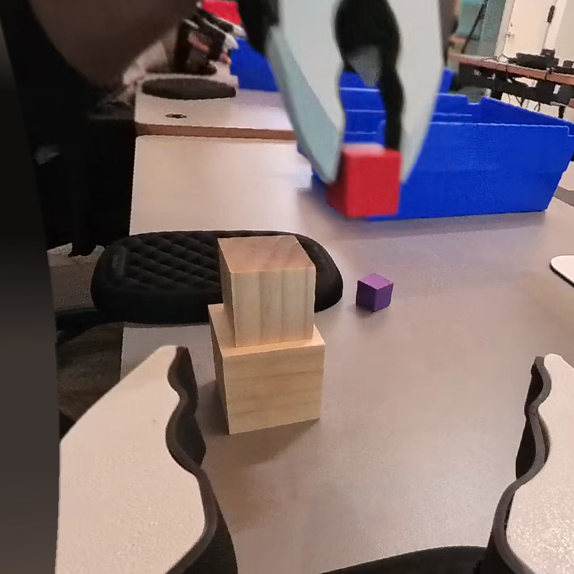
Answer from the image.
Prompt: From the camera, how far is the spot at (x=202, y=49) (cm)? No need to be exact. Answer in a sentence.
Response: Along the camera's viewing axis, the spot at (x=202, y=49) is 117 cm out.

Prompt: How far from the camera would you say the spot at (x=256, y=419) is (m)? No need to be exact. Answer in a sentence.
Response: From where the picture was taken, the spot at (x=256, y=419) is about 0.25 m away.

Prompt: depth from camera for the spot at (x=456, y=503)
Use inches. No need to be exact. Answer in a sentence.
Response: The camera is separated from the spot at (x=456, y=503) by 8 in.

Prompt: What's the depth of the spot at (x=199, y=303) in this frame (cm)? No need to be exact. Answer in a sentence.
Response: Along the camera's viewing axis, the spot at (x=199, y=303) is 34 cm out.

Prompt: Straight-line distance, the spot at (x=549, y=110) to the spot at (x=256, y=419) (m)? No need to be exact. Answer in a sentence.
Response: Measured point to point, the spot at (x=549, y=110) and the spot at (x=256, y=419) are 4.34 m apart.

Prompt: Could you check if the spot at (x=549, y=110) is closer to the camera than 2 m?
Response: no

